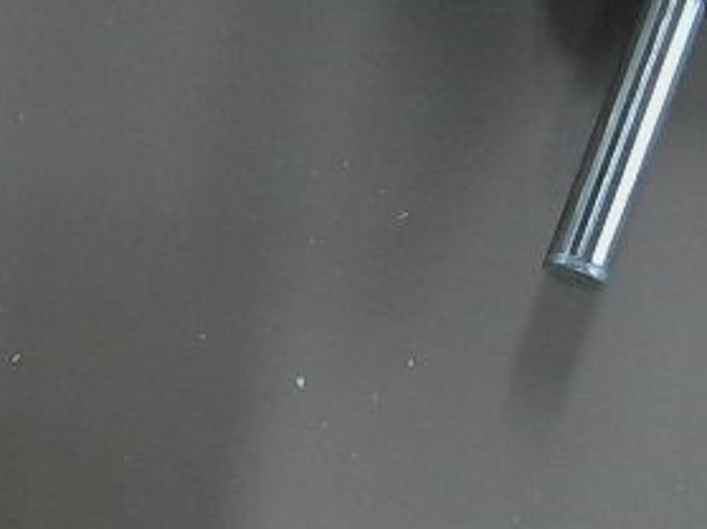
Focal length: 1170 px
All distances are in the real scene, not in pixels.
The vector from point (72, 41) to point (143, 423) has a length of 134 mm.
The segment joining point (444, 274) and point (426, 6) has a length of 91 mm.
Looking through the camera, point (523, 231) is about 394 mm away.
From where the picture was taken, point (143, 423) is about 388 mm away.
